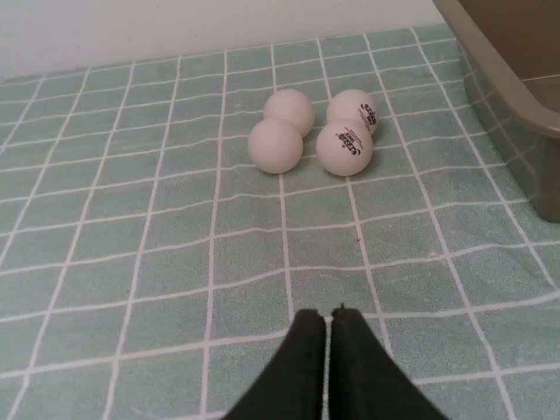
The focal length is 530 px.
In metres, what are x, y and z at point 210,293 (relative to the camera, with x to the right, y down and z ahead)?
(-0.041, 0.049, 0.312)

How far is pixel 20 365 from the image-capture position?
11.49 inches

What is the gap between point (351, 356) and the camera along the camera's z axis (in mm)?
92

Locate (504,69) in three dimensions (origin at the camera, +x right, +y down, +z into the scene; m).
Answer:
(0.121, -0.075, 0.277)

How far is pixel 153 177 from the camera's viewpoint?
0.406 metres

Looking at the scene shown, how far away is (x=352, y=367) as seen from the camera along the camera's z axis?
0.088m

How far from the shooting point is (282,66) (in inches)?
20.38

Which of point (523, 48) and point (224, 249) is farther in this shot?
point (523, 48)

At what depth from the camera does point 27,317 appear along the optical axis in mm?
316

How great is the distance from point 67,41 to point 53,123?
0.117 m

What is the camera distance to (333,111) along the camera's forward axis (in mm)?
396

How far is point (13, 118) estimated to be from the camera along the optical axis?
1.638 ft

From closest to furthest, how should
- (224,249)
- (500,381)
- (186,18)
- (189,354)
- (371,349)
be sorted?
(371,349) < (500,381) < (189,354) < (224,249) < (186,18)

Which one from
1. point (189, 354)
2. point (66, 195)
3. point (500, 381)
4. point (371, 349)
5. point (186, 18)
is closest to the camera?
point (371, 349)

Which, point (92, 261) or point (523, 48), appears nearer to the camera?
point (92, 261)

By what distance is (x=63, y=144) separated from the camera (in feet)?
1.493

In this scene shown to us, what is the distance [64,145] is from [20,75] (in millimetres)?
168

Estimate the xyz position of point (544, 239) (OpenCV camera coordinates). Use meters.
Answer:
(0.159, 0.018, 0.308)

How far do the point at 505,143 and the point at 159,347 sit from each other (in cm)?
25.2

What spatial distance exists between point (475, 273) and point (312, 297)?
0.095 m

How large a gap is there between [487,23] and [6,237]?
0.390m

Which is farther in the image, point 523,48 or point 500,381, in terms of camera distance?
point 523,48

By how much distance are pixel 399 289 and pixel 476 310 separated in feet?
0.139
